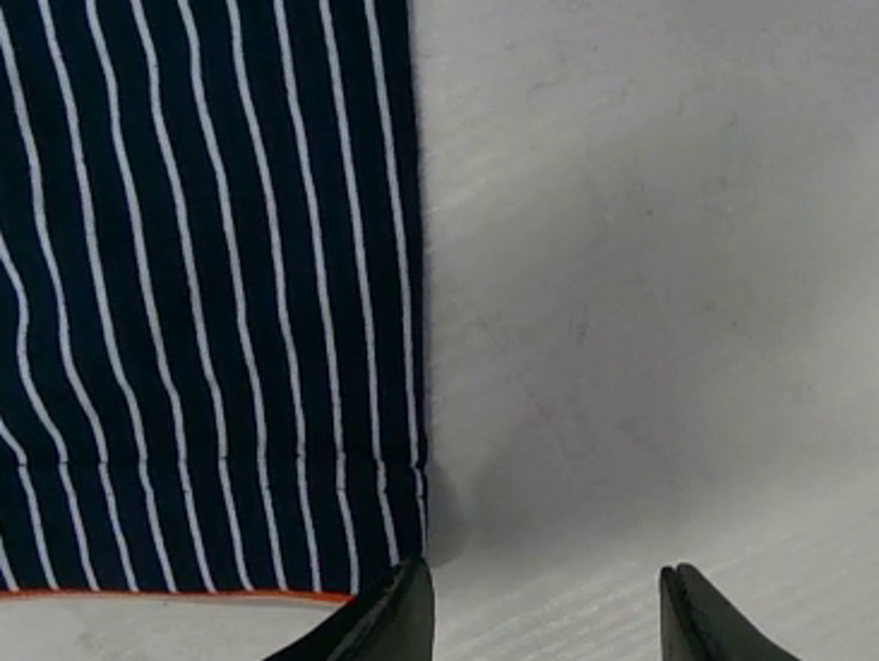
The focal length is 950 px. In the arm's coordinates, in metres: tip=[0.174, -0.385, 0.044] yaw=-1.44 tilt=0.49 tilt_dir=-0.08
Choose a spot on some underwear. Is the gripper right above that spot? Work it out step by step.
Underwear: pixel (104, 246)
Going straight down, the gripper lands at: (539, 507)
Offset right in the image ≈ -0.067 m
Offset up in the image ≈ 0.048 m
Image right, in the arm's axes = (cos(yaw), sin(yaw)) = (cos(-1.44), sin(-1.44)) = (0.130, -0.991)
Image up, in the arm's axes = (-sin(yaw), cos(yaw)) = (0.991, 0.130)
Move = offset right × image right + offset up × image up = -0.067 × (0.130, -0.991) + 0.048 × (0.991, 0.130) = (0.039, 0.073) m
Target = tip + move = (0.174, -0.385) + (0.039, 0.073) = (0.213, -0.312) m
Distance to move = √(0.039² + 0.073²) = 0.083 m
Lined up (within 0.02 m)? 0.083 ≥ 0.02, so no
